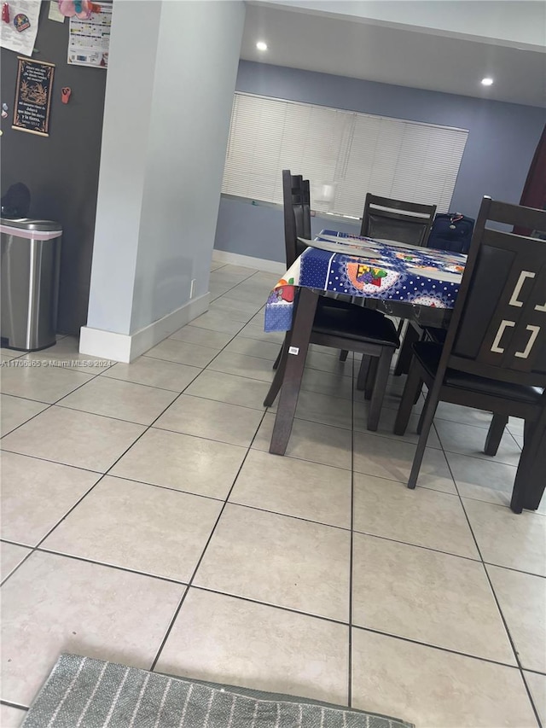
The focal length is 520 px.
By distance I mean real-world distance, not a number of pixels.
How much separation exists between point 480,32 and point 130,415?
10.4 ft

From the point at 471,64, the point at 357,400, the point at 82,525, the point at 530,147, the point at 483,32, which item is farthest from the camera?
the point at 530,147

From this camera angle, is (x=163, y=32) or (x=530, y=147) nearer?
(x=163, y=32)

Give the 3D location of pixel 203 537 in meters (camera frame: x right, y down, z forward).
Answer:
(-0.19, 0.48, 1.45)

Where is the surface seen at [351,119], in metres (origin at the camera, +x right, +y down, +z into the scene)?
(0.89, -2.74, 5.86)

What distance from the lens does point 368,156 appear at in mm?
5973

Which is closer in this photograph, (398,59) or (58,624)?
(58,624)

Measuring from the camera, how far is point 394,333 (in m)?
2.16

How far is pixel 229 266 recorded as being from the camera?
6.27m

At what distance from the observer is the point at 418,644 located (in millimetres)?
1229

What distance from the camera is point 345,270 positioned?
1.76 meters

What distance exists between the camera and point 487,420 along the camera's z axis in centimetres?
277

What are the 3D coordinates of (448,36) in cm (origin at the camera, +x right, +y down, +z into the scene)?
(113, -211, 335)

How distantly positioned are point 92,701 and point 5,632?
0.26 metres

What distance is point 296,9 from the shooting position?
334cm

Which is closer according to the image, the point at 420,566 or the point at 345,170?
the point at 420,566

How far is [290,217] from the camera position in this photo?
2.37 metres

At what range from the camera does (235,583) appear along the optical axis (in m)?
1.31

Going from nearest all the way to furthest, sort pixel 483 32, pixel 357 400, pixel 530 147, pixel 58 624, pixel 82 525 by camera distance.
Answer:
pixel 58 624 → pixel 82 525 → pixel 357 400 → pixel 483 32 → pixel 530 147

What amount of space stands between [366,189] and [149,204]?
13.7ft

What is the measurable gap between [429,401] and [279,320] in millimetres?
611

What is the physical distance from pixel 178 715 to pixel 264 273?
5.52m

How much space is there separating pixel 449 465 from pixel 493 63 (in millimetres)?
3796
